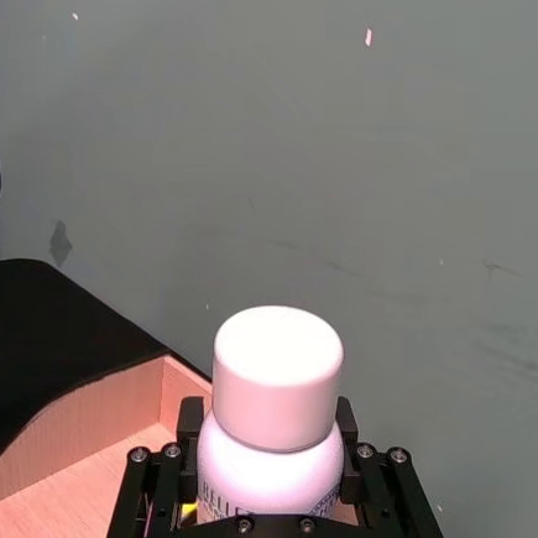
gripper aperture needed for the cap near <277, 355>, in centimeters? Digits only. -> 3.2
